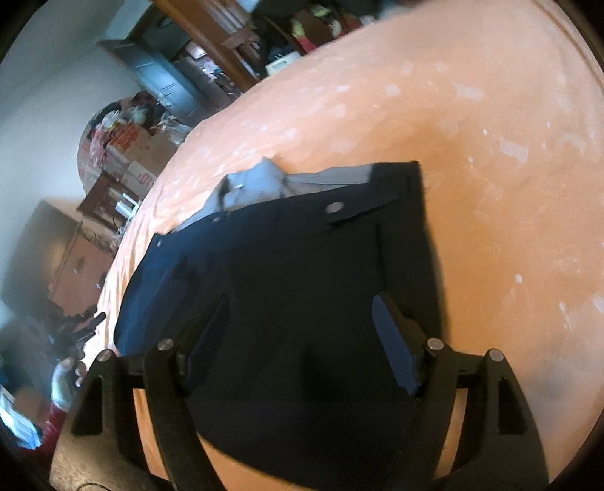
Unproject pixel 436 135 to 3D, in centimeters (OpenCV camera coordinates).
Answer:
(13.8, -10.5, 18.5)

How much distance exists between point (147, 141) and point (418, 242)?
2.023 meters

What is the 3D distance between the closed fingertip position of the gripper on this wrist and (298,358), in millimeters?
56

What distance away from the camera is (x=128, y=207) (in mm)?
1396

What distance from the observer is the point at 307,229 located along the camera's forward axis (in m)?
0.220

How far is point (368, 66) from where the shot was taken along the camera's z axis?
359mm

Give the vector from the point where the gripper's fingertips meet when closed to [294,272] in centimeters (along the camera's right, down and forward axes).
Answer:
(-0.6, -0.7, 7.2)

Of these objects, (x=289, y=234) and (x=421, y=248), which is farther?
(x=289, y=234)

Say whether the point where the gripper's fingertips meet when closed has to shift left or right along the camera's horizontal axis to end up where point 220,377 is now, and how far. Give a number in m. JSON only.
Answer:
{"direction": "left", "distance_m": 0.071}

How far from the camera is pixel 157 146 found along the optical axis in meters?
1.512

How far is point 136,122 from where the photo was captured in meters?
1.437

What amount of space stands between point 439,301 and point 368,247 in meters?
0.070

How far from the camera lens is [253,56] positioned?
1.306 metres

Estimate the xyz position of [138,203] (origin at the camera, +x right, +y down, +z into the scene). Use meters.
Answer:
(-1.241, -0.276, 1.432)

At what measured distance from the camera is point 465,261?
4.97 inches

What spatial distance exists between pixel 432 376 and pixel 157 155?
1.991m

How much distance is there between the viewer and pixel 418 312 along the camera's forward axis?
12.6cm

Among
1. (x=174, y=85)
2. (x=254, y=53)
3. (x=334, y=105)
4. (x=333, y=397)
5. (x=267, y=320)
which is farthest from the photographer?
(x=174, y=85)

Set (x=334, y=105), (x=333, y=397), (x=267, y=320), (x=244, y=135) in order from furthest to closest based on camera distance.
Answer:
(x=244, y=135)
(x=334, y=105)
(x=267, y=320)
(x=333, y=397)

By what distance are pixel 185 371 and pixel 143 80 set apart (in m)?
2.718

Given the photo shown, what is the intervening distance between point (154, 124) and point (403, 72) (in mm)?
2117

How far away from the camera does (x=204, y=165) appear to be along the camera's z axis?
0.575m

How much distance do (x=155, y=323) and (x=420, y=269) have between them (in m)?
0.342

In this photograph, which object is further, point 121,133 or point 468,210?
point 121,133

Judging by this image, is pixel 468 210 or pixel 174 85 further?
pixel 174 85

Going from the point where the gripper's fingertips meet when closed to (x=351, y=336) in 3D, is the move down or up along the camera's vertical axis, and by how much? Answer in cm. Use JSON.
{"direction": "down", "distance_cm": 3.0}

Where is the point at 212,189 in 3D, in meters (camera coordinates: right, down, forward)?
(-0.173, -0.097, 0.425)
